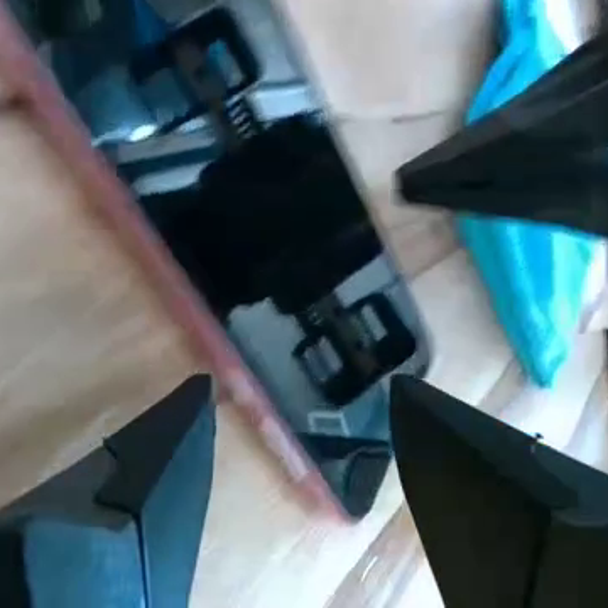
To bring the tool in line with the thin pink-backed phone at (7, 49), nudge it left.
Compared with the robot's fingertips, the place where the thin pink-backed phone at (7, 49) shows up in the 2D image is higher.
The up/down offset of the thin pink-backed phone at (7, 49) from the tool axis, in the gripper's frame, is 6.6 centimeters up.
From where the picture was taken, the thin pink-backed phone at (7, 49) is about 10.1 centimeters away.
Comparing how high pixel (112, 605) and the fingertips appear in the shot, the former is lower.
